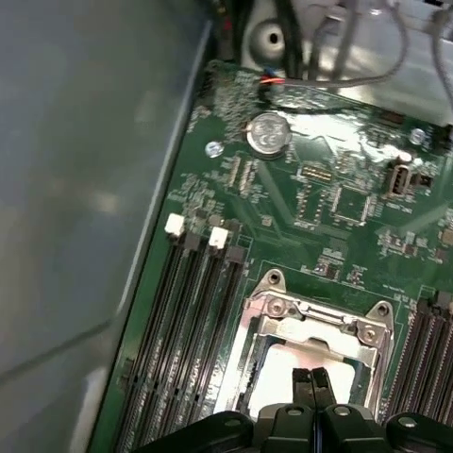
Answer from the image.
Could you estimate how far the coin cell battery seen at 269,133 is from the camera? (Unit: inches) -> About 7.0 inches.
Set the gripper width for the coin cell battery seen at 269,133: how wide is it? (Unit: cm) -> About 2.1 centimeters.
